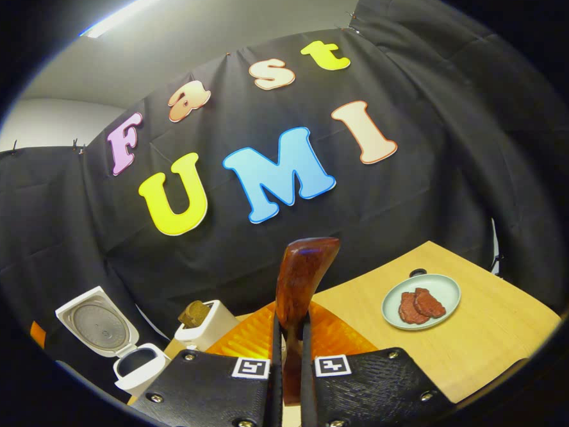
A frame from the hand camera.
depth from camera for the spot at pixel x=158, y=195 81.2cm
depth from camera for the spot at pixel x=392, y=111 65.8cm
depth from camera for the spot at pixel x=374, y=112 67.8cm
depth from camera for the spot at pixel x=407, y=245 69.9cm
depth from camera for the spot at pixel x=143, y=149 80.1cm
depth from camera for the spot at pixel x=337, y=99 70.8cm
